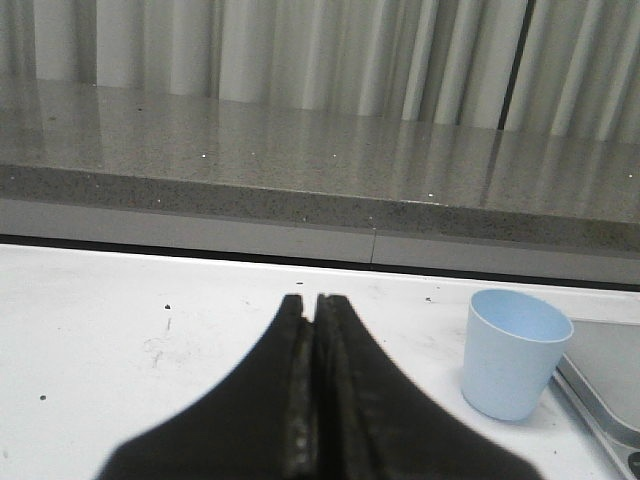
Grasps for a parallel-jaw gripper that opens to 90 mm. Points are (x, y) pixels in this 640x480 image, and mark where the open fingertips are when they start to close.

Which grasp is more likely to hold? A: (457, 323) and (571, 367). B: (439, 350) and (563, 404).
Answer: A

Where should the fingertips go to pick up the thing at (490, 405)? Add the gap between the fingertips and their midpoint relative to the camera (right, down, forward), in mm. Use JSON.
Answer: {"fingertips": [[454, 325], [572, 366]], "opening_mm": 90, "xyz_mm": [151, 101, 392]}

